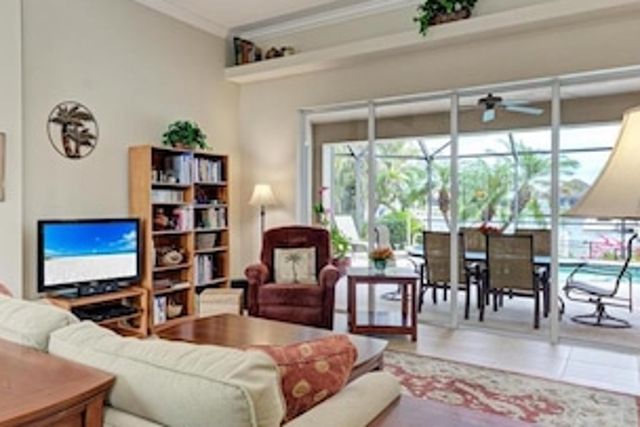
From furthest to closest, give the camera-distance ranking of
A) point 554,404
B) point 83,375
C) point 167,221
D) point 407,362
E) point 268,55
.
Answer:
1. point 268,55
2. point 167,221
3. point 407,362
4. point 554,404
5. point 83,375

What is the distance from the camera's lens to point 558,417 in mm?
3213

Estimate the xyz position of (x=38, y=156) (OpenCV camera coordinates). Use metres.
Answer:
(-2.32, -0.47, 3.83)

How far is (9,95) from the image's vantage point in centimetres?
342

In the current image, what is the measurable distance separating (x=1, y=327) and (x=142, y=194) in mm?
3256

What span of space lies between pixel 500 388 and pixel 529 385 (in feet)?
0.73

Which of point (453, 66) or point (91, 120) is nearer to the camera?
point (91, 120)

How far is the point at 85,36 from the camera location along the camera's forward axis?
418cm

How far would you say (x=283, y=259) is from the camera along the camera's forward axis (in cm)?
503

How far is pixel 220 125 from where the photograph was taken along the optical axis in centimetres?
595

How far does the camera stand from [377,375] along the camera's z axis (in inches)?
69.8

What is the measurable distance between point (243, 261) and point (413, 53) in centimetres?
305

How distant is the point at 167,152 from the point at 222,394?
13.5 ft

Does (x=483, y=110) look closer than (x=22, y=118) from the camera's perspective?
No

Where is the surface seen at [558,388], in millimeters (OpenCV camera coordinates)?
(1536, 1152, 3688)

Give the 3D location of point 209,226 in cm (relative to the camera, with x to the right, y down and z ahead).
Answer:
(-125, 12, 537)

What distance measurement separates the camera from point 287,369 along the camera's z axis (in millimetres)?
1442

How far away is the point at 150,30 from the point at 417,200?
333cm

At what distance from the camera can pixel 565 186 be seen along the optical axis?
16.2ft

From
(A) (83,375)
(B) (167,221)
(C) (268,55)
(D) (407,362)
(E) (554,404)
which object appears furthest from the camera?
(C) (268,55)

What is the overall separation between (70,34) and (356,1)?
2.89 metres

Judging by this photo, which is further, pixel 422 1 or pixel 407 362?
pixel 422 1

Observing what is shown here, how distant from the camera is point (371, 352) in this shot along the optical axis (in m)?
2.91
